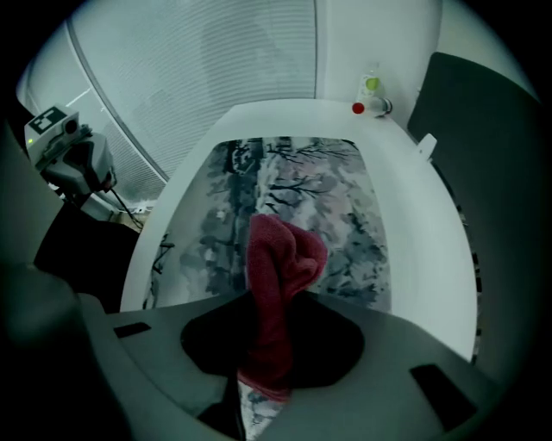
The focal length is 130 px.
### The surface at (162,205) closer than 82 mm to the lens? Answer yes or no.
No

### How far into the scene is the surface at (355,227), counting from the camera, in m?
Roughly 0.137 m.

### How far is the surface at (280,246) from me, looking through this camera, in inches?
Maybe 3.7 in.

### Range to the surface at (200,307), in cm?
About 11.6 cm.

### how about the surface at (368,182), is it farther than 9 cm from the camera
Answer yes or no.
Yes

